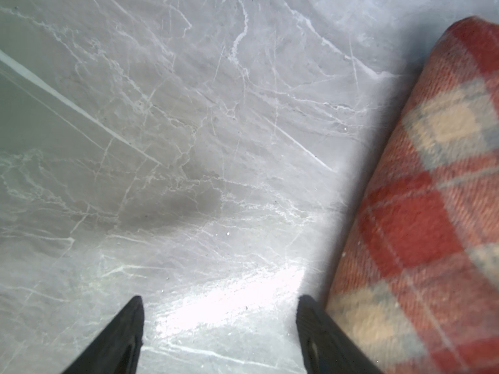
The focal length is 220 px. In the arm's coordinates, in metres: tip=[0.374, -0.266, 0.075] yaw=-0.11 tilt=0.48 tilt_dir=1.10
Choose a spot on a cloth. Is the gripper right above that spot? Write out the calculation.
Cloth: pixel (436, 295)
Going straight down, the gripper lands at: (204, 259)
Offset right in the image ≈ 0.145 m
Offset up in the image ≈ -0.018 m
Image right, in the arm's axes = (cos(yaw), sin(yaw)) = (cos(-0.11), sin(-0.11)) = (0.994, -0.110)
Image up, in the arm's axes = (-sin(yaw), cos(yaw)) = (0.110, 0.994)
Move = offset right * image right + offset up * image up = 0.145 * (0.994, -0.110) + (-0.018) * (0.110, 0.994) = (0.142, -0.034) m
Target = tip + move = (0.374, -0.266) + (0.142, -0.034) = (0.516, -0.300) m
Length of the move = sqrt(0.142^2 + (-0.034)^2) = 0.146 m
Lined up (within 0.02 m)? 0.146 >= 0.02, so no
